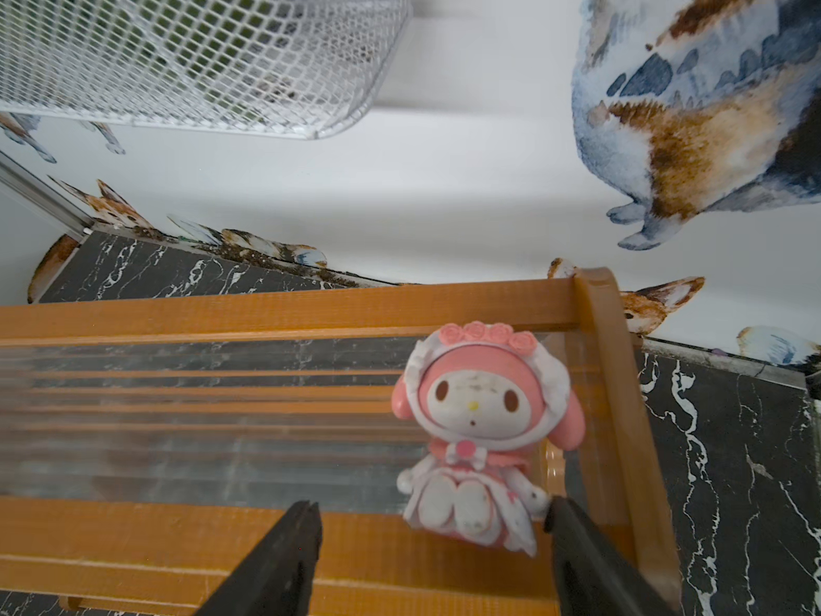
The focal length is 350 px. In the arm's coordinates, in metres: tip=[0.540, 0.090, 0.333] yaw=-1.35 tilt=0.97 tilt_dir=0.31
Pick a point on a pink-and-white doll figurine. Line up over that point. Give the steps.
Pink-and-white doll figurine: pixel (481, 429)
Spot straight below the gripper: (436, 517)
Error right in the image: about 0.013 m
Error up in the image: about 0.021 m
Image right, in the arm's axes = (cos(yaw), sin(yaw)) = (cos(-1.35), sin(-1.35)) = (0.219, -0.976)
Image up, in the arm's axes = (-sin(yaw), cos(yaw)) = (0.976, 0.219)
Move = error right * image right + error up * image up = 0.013 * (0.219, -0.976) + 0.021 * (0.976, 0.219) = (0.023, -0.008) m
Goal = tip + move = (0.540, 0.090) + (0.023, -0.008) = (0.563, 0.082) m
Distance to move = sqrt(0.023^2 + (-0.008)^2) = 0.024 m
Lined up already (within 0.02 m)? 0.024 >= 0.02, so no
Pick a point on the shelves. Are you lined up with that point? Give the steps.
Shelves: pixel (272, 311)
Spot straight below the gripper: (436, 517)
Error right in the image: about -0.080 m
Error up in the image: about 0.078 m
Image right, in the arm's axes = (cos(yaw), sin(yaw)) = (cos(-1.35), sin(-1.35)) = (0.219, -0.976)
Image up, in the arm's axes = (-sin(yaw), cos(yaw)) = (0.976, 0.219)
Move = error right * image right + error up * image up = -0.080 * (0.219, -0.976) + 0.078 * (0.976, 0.219) = (0.059, 0.095) m
Goal = tip + move = (0.540, 0.090) + (0.059, 0.095) = (0.599, 0.185) m
Distance to move = sqrt(0.059^2 + 0.095^2) = 0.112 m
Lined up (within 0.02 m)? 0.112 >= 0.02, so no
